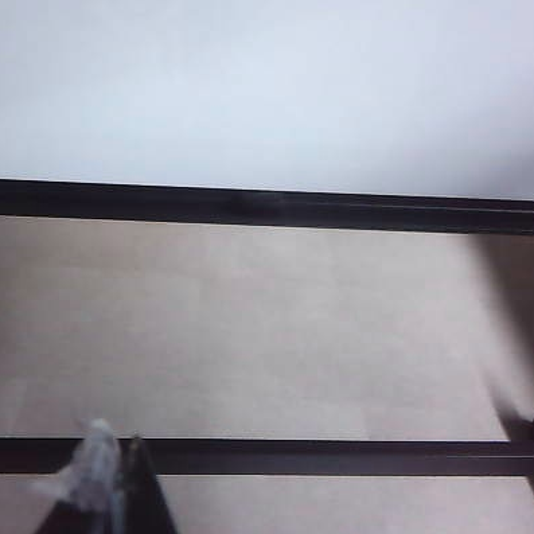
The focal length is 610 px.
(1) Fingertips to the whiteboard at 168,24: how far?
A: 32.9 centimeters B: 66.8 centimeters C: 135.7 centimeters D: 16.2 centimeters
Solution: A
